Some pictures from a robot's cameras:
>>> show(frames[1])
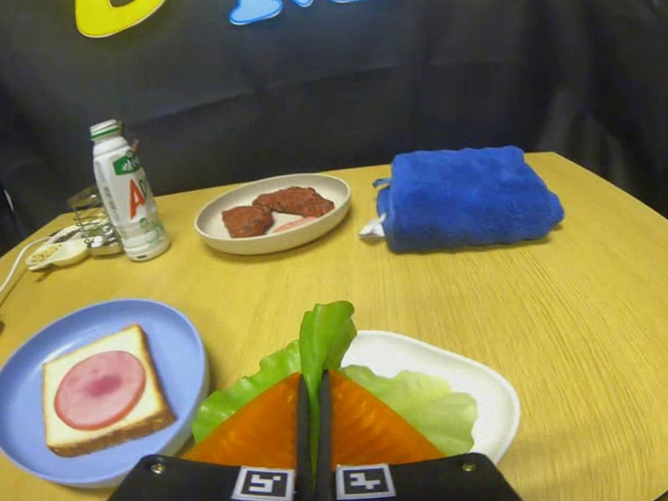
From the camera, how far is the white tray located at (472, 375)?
About 184 millimeters from the camera.
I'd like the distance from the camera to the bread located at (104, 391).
The bread located at (104, 391) sits about 179 millimeters away.
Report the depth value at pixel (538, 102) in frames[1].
Estimated at 621 millimeters.
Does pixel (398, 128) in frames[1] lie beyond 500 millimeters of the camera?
Yes
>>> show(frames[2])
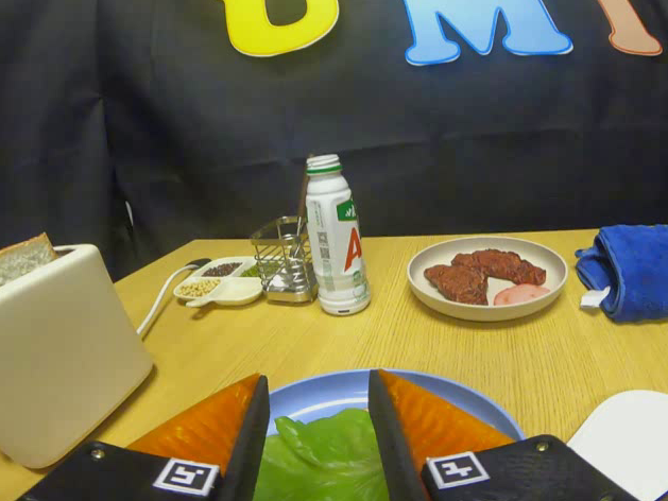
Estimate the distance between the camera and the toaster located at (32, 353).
175 millimeters or so.
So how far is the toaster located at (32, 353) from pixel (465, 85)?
I get 785 millimeters.
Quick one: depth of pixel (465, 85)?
I'd say 581 millimeters.
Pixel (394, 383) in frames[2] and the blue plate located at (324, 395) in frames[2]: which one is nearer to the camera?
Pixel (394, 383) in frames[2] sits closer.
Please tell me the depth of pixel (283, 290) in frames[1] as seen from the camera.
Estimated at 322 millimeters.
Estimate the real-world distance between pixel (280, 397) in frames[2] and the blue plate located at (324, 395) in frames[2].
That's roughly 35 millimeters.
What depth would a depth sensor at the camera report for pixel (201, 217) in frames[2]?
That's 856 millimeters.
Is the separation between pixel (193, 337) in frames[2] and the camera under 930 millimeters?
Yes
